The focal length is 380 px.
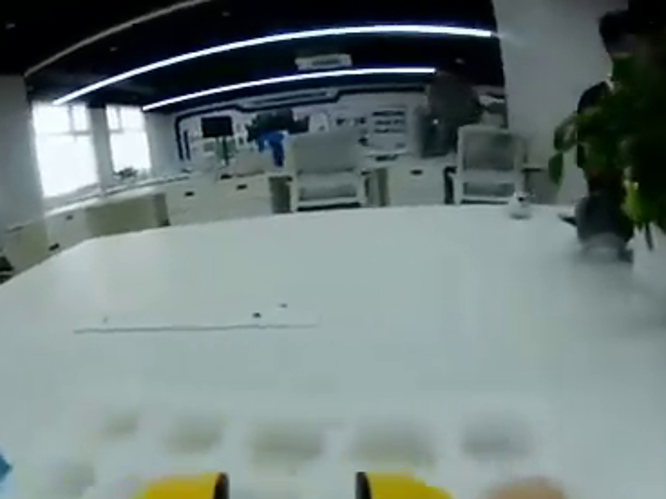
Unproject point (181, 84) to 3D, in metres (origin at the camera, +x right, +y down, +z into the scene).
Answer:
(-2.477, -2.919, 5.709)

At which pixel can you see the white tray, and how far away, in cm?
(252, 474), 17.6 cm

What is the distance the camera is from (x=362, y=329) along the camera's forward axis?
341 mm

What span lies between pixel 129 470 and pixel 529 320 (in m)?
0.35

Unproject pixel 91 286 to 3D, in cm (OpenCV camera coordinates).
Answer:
(-39.8, 5.2, 53.6)

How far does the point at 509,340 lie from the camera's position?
0.980 feet

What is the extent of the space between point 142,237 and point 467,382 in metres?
0.87

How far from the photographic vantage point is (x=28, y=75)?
3.11 meters

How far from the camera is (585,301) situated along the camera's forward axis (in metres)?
0.36

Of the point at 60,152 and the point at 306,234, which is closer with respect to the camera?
the point at 306,234

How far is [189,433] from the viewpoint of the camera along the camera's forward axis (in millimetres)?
209

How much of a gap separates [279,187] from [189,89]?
440.9cm

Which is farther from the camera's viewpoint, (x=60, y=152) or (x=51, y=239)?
(x=60, y=152)

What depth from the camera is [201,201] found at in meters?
2.53

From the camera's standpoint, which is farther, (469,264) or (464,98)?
(464,98)

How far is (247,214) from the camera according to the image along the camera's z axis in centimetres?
254.4

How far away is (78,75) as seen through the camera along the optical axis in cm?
401.2

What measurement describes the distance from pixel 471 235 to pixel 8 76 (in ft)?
15.85
